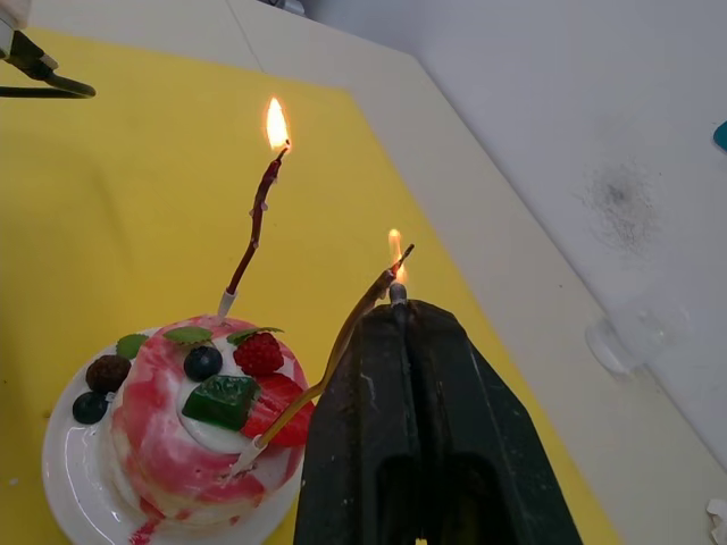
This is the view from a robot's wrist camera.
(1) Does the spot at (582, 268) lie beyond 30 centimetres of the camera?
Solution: Yes
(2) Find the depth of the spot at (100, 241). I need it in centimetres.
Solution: 26.7 centimetres
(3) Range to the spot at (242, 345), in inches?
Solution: 7.0 inches
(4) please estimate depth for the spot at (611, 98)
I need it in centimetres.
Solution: 55.3 centimetres
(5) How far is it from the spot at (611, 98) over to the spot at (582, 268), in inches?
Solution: 8.7 inches
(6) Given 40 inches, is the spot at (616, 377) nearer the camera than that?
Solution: Yes
